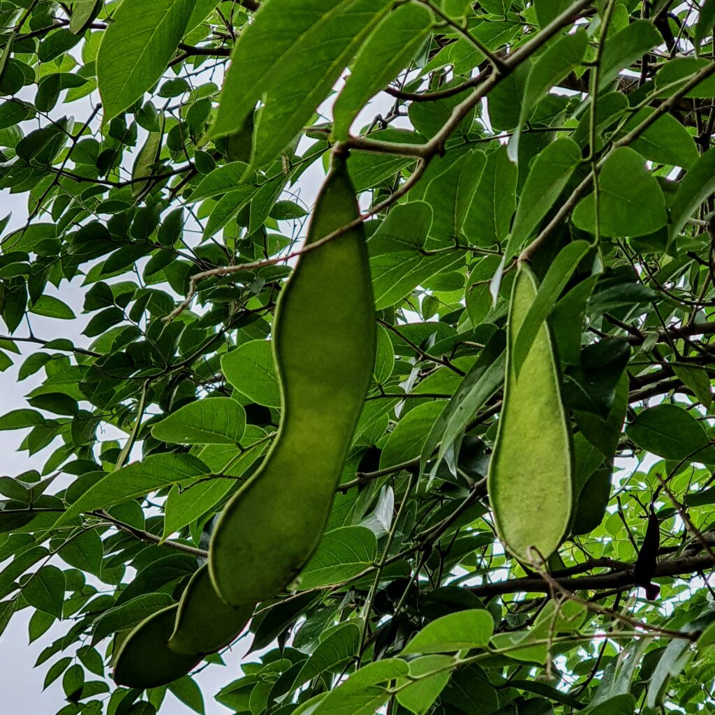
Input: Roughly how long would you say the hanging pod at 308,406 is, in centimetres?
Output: 15.0 centimetres
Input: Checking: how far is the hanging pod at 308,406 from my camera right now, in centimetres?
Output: 39.9 centimetres
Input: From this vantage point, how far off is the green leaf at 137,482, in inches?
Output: 20.4 inches
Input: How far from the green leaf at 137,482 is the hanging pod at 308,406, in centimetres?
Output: 14.9 centimetres
